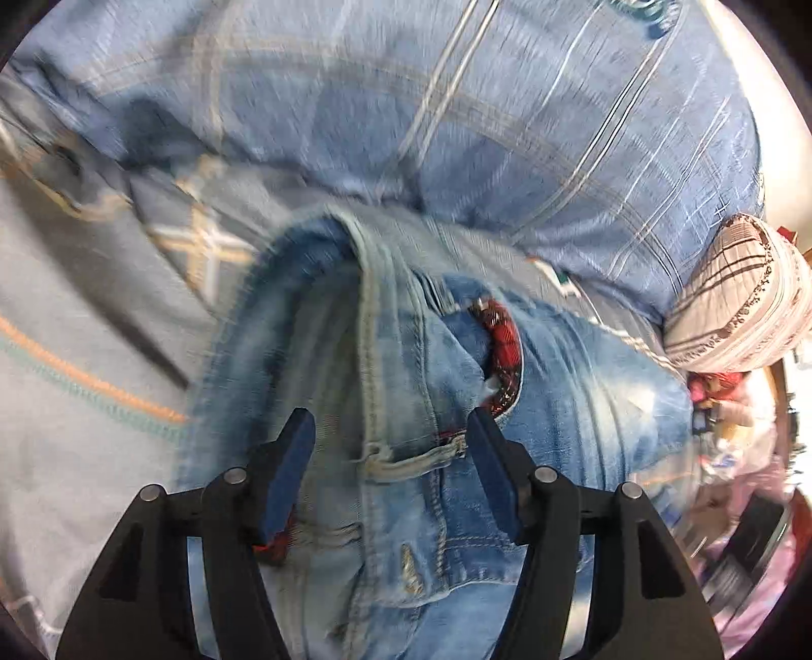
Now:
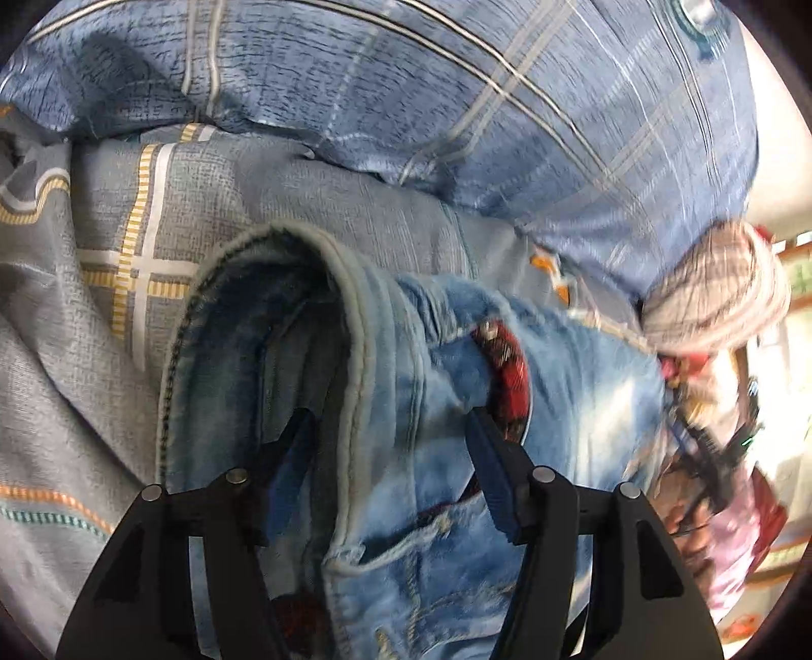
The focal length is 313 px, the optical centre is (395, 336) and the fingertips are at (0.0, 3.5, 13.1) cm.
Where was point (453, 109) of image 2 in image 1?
[398, 131]
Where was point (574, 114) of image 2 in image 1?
[517, 117]
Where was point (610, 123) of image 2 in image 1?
[561, 120]
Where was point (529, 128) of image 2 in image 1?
[473, 138]
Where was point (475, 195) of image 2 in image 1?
[450, 207]
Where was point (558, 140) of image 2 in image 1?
[507, 145]
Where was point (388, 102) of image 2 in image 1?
[346, 132]
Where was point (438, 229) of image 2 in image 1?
[428, 238]
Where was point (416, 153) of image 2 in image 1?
[382, 172]
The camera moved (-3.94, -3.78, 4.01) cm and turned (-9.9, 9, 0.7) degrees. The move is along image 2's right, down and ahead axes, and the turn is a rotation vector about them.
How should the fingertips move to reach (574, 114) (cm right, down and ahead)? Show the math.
Match in image 1: (517, 117)
Lens distortion: too large to triangulate
Estimated depth ≈ 15.1 cm
Right of the camera ≈ 12.7 cm
Down from the camera ≈ -15.7 cm
Offset = (right, down, depth) - fingertips = (12.7, -15.7, 15.1) - (0.0, 3.5, 13.1) = (12.7, -19.2, 2.0) cm
Is that point where the fingertips would close? no
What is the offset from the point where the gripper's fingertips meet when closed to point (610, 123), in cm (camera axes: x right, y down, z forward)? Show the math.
Match in image 1: (561, 120)
Lens distortion: too large to triangulate
Estimated depth ≈ 15.5 cm
Right of the camera ≈ 16.8 cm
Down from the camera ≈ -16.6 cm
Offset = (right, down, depth) - fingertips = (16.8, -16.6, 15.5) - (0.0, 3.5, 13.1) = (16.8, -20.1, 2.4) cm
Is that point where the fingertips would close? no
